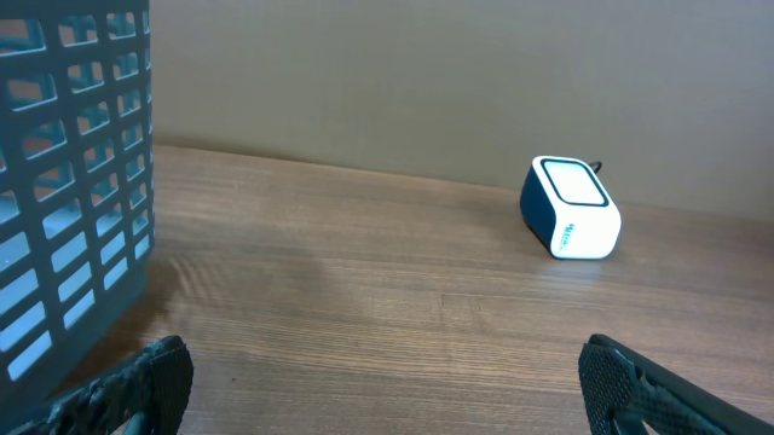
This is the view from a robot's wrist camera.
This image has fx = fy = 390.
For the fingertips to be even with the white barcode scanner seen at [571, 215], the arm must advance 340 millimeters.
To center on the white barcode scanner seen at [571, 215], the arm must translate right.
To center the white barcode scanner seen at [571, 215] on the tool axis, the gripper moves 213 millimeters to the right and 124 millimeters down.
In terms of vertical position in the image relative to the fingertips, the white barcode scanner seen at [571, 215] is further up.
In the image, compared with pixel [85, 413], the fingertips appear higher.
